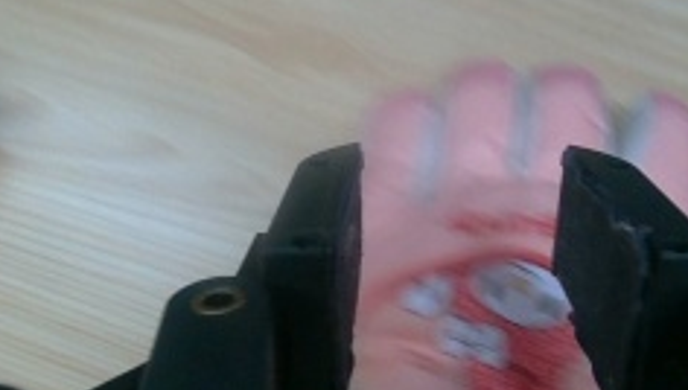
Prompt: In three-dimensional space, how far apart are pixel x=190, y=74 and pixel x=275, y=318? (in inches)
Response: 7.2 inches

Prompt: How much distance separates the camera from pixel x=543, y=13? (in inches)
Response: 10.4 inches

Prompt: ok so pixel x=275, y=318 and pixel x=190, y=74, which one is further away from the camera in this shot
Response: pixel x=190, y=74

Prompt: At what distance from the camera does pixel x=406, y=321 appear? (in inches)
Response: 6.6 inches

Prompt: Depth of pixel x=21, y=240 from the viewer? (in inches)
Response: 8.2 inches

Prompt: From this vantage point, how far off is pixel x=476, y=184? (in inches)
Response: 6.9 inches

